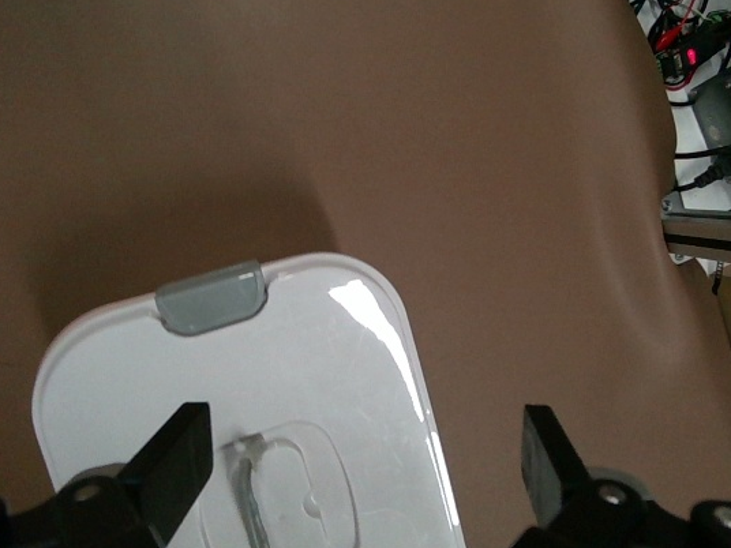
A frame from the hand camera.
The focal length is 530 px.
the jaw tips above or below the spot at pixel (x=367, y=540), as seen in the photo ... Above
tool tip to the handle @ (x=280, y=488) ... 23 cm
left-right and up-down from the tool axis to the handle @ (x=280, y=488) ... Left: 7 cm and down: 13 cm
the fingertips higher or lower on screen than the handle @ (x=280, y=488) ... Higher
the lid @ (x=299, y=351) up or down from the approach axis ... Down
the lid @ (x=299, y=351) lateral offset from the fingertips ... Left: 6 cm
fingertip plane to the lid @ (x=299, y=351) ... 18 cm
